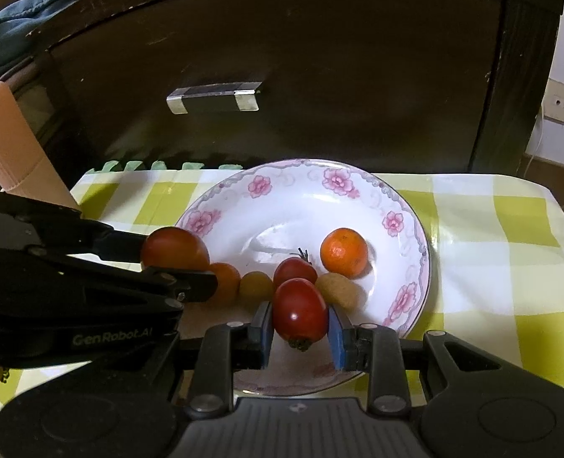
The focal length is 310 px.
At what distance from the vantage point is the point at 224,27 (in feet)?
0.683

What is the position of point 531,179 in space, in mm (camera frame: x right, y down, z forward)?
(601, -125, 571)

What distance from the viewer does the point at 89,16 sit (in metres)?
0.212

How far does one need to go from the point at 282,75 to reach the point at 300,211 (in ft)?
0.372

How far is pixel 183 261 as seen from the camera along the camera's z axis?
17.0 centimetres

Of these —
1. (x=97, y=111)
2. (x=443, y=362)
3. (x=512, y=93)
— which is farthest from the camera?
(x=97, y=111)

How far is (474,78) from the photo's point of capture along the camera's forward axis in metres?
0.179

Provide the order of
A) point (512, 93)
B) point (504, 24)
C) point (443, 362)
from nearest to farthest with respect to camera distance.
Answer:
point (443, 362) < point (504, 24) < point (512, 93)

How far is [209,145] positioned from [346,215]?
16.1 centimetres

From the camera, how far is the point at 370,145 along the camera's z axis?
0.839 feet

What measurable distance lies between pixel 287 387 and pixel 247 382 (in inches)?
0.90

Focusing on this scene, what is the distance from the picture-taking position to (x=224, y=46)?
0.728 ft

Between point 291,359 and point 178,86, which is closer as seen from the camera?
point 291,359

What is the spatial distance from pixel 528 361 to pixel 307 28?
0.278 metres

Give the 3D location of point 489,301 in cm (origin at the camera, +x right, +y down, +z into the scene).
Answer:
(14.3, 5.0, 17.7)

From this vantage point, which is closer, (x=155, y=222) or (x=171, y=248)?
(x=171, y=248)

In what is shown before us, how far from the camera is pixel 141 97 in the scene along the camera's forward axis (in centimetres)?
28.2

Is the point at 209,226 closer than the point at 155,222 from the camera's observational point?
Yes

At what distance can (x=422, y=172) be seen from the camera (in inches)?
10.16

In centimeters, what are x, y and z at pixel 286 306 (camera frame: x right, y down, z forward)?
(0.2, 3.4, 13.3)

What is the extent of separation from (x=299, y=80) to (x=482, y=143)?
0.160 meters

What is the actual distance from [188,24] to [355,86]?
0.149 meters

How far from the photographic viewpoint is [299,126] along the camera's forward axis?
0.862ft
